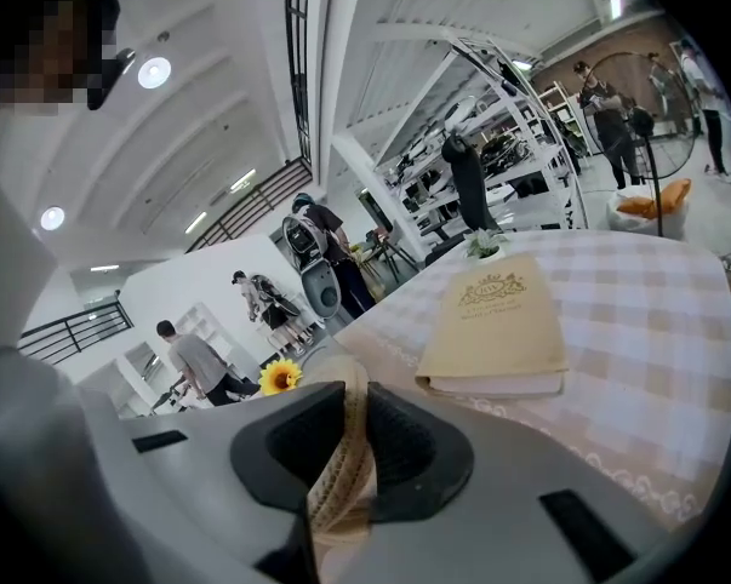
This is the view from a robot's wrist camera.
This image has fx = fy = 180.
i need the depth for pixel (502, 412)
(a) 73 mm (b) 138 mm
b
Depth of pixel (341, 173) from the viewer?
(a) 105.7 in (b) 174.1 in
b
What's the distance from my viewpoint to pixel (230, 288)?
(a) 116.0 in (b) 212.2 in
a
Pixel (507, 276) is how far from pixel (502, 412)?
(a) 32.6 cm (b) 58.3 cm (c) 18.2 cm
c
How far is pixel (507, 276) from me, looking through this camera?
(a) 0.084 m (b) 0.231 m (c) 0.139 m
b
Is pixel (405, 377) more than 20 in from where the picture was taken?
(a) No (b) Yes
a
